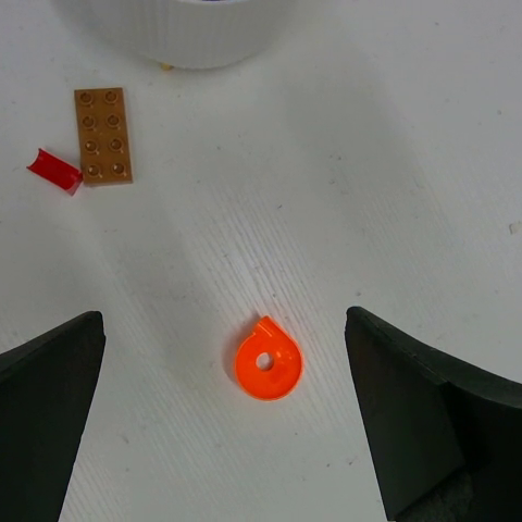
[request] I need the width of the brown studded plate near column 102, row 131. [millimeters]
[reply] Just about 31 mm.
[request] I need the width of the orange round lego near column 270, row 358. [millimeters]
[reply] Just about 45 mm.
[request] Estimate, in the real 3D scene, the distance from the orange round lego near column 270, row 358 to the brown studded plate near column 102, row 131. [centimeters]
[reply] About 18.9 cm.
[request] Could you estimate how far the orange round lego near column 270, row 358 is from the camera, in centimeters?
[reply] The orange round lego near column 270, row 358 sits about 29.6 cm away.
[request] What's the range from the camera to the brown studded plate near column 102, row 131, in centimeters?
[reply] 28.3 cm, roughly.
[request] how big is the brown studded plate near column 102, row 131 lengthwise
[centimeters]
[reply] around 6.3 cm
